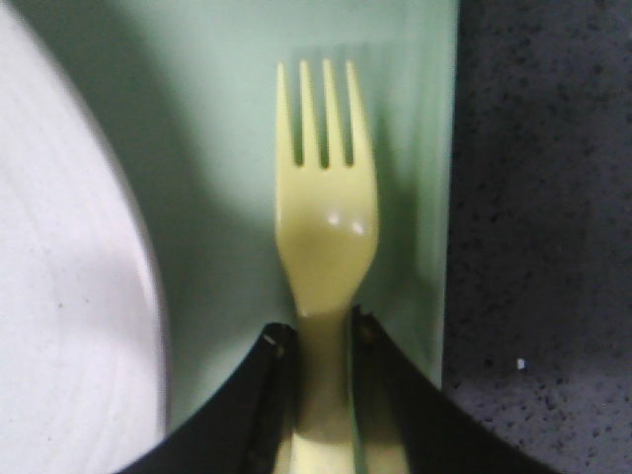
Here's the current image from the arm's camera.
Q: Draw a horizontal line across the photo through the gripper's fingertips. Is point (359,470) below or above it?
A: below
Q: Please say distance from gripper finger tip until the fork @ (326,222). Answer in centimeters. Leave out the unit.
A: 3
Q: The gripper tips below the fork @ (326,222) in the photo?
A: yes
